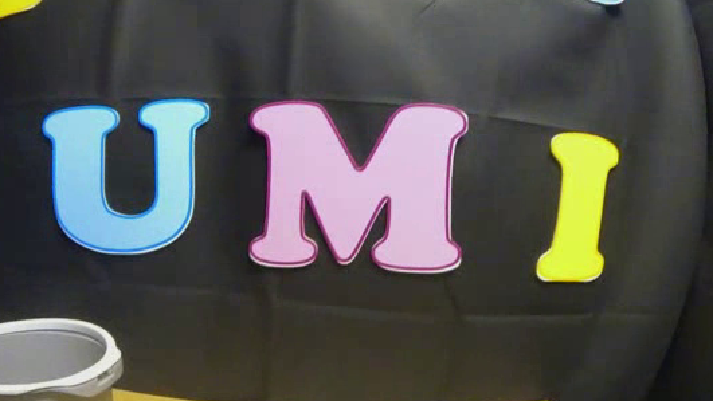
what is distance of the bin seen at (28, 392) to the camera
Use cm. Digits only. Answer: 24.9
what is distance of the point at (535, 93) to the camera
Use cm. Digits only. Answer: 67.9
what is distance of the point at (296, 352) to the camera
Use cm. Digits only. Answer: 67.7
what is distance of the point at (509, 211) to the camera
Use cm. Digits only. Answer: 68.6
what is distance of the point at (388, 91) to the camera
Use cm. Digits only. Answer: 66.3
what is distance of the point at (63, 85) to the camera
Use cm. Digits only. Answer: 62.1
